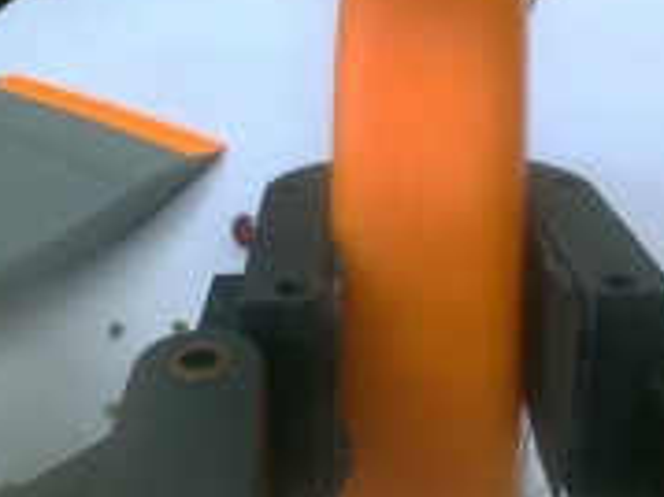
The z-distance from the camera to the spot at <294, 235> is 90 mm.
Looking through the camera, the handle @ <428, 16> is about 86 mm away.
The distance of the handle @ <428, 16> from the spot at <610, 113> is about 247 mm.
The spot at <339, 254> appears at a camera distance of 90 mm.
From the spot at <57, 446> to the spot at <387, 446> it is 226 mm.
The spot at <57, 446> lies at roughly 286 mm from the camera.
